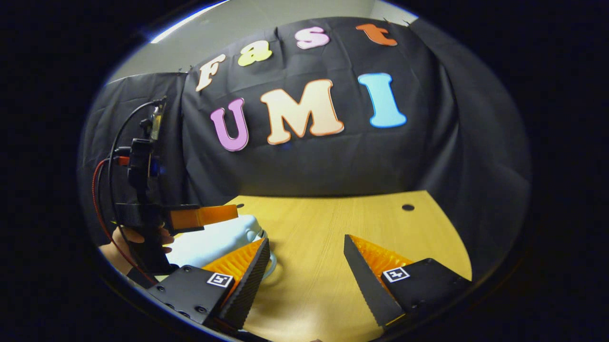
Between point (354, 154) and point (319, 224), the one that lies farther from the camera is point (354, 154).
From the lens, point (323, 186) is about 76.3 centimetres away.
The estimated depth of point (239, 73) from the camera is 68.0 centimetres.
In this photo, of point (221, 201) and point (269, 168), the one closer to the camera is point (269, 168).
